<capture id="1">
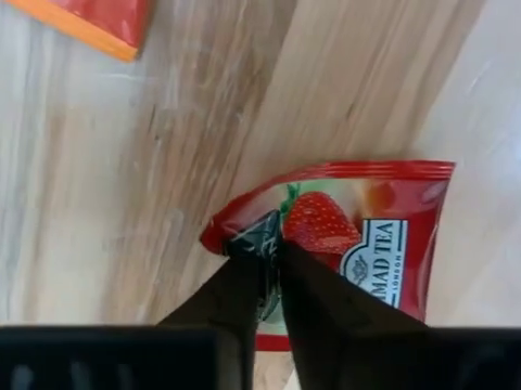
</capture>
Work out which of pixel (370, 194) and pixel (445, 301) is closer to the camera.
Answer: Pixel (370, 194).
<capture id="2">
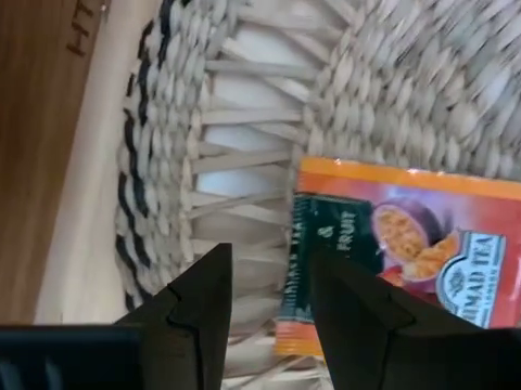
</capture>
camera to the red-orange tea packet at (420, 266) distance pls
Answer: 11.7 cm.
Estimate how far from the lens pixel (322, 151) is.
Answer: 11.9 cm.
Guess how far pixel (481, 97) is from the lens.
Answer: 11.6 cm.
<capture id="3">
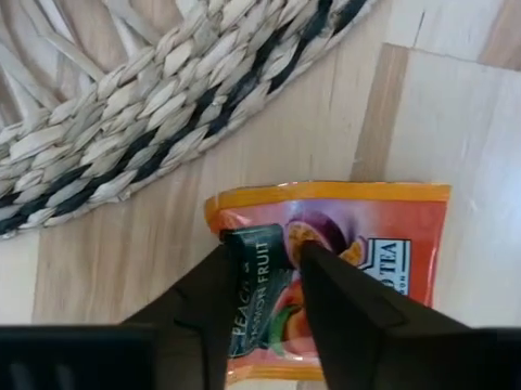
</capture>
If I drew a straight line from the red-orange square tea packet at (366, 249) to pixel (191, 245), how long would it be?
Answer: 5.0 cm.
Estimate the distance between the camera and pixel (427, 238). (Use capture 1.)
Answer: 9.9 cm.
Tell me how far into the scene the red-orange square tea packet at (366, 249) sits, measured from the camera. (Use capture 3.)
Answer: 9.9 cm.
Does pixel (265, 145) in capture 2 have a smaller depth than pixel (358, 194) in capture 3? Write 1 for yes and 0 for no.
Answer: 0
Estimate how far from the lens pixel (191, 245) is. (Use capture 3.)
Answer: 10.4 cm.
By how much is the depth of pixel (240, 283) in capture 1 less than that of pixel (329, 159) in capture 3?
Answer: 2.6 cm.
